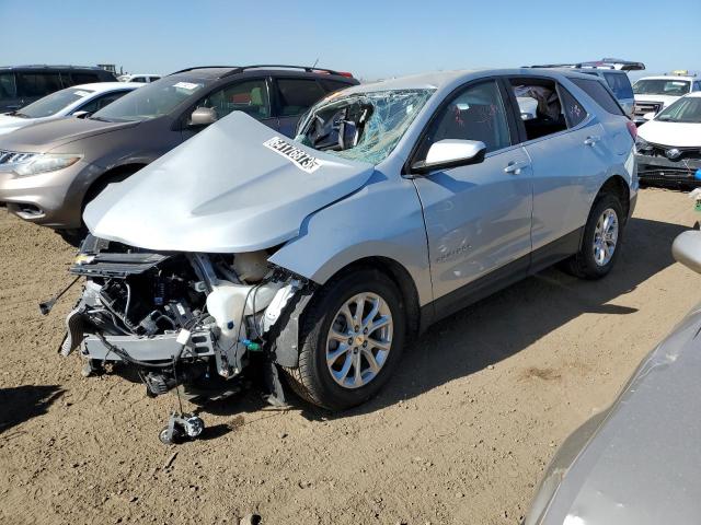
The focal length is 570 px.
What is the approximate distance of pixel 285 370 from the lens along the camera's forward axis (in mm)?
2973

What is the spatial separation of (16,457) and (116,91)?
7667 mm

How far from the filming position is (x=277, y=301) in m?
2.86

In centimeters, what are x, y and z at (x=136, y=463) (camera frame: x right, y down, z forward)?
(-105, 98, 279)

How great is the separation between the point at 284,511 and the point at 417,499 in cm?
59

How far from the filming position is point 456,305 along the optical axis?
3670 millimetres

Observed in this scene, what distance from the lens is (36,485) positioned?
265 cm

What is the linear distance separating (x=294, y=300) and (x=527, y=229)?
197 centimetres

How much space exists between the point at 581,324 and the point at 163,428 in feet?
9.79

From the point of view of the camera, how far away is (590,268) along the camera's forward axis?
4.88 meters

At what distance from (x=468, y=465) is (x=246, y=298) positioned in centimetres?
136

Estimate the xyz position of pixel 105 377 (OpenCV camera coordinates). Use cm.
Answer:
(-153, 72, 356)

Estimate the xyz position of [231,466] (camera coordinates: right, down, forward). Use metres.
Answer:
(-0.58, 0.99, 2.76)

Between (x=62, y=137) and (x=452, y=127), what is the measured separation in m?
4.17

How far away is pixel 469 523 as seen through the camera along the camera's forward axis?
94.5 inches

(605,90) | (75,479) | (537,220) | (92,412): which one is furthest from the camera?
(605,90)

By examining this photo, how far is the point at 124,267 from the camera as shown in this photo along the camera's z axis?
9.61 feet

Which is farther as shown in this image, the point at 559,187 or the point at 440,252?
the point at 559,187

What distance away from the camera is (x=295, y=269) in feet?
8.98

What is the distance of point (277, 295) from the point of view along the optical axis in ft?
9.43

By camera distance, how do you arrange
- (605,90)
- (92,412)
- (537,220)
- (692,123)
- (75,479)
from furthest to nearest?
(692,123) > (605,90) > (537,220) > (92,412) > (75,479)

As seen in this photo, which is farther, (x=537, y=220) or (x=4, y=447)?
(x=537, y=220)

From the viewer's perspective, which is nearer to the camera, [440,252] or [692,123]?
[440,252]
